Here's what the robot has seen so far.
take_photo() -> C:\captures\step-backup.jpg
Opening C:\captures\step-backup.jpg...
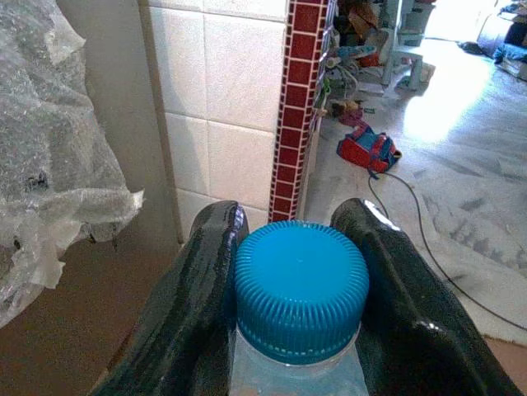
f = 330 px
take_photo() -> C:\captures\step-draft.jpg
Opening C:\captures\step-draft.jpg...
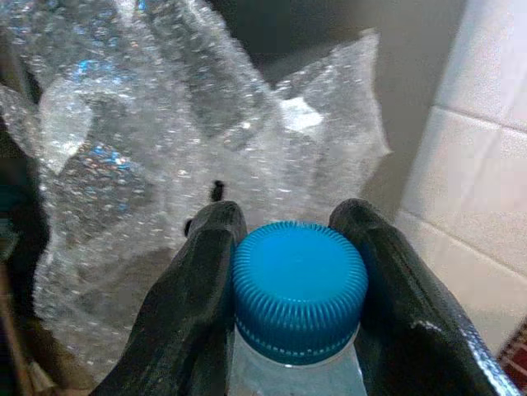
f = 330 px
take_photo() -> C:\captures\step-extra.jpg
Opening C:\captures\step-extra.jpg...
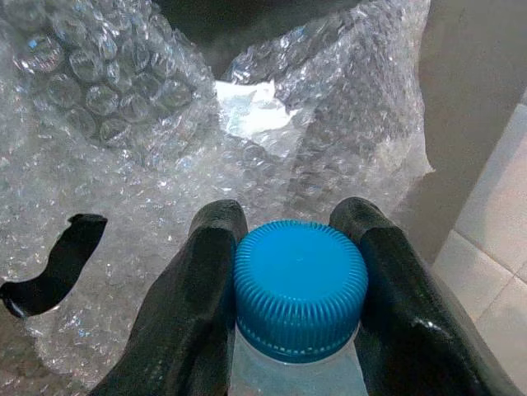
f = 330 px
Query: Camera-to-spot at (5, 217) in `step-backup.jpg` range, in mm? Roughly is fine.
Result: Roughly 347 millimetres
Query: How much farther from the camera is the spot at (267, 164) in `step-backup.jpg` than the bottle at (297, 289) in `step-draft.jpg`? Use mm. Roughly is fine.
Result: 773 millimetres
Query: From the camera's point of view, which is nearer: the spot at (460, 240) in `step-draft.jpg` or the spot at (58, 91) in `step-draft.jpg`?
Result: The spot at (58, 91) in `step-draft.jpg`
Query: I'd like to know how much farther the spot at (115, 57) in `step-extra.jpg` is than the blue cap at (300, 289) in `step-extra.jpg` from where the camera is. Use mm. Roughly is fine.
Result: Roughly 52 millimetres
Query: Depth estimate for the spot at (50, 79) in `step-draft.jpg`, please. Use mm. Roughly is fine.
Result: Roughly 207 millimetres
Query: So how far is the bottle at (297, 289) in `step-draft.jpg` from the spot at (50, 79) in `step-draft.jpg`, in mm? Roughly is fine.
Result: Roughly 218 millimetres
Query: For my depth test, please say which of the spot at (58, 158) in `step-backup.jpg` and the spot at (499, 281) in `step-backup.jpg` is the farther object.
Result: The spot at (499, 281) in `step-backup.jpg`
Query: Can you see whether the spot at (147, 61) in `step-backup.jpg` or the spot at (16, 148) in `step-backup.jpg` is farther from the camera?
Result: The spot at (147, 61) in `step-backup.jpg`
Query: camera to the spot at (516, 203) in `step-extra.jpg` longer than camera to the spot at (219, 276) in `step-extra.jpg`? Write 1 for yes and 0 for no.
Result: 1
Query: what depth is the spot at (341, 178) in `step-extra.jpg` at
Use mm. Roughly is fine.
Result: Roughly 196 millimetres
